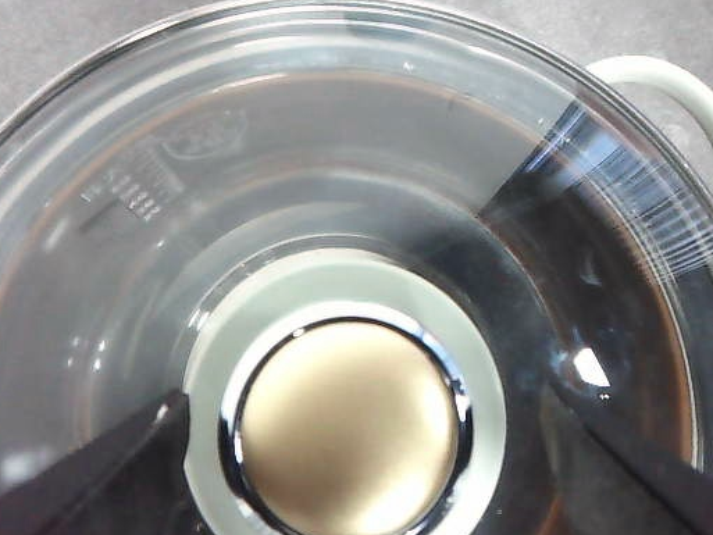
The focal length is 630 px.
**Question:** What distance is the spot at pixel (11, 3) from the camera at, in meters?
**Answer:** 0.335

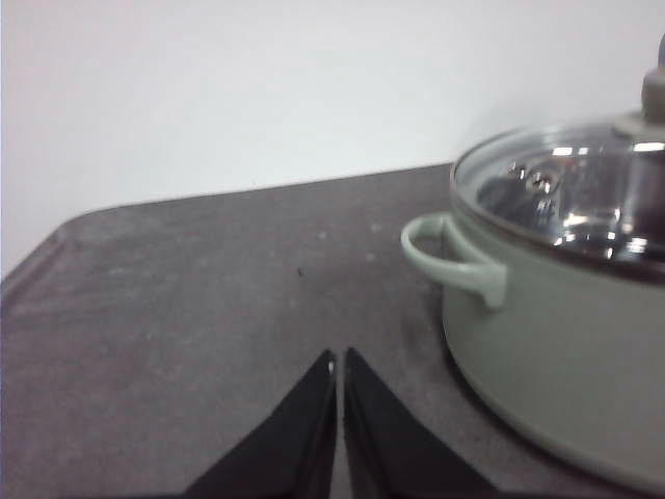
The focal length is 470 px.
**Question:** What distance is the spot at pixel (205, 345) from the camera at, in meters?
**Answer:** 0.407

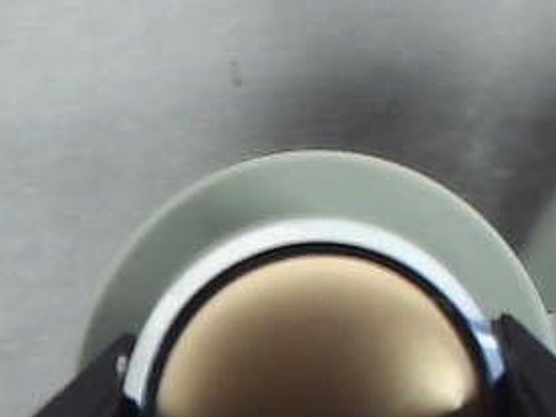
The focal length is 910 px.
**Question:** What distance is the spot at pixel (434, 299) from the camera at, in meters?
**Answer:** 0.108

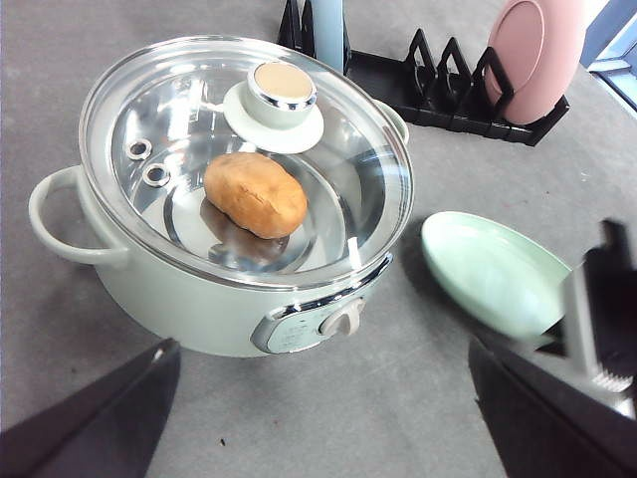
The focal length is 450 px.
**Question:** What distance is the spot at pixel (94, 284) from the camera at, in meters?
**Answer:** 0.384

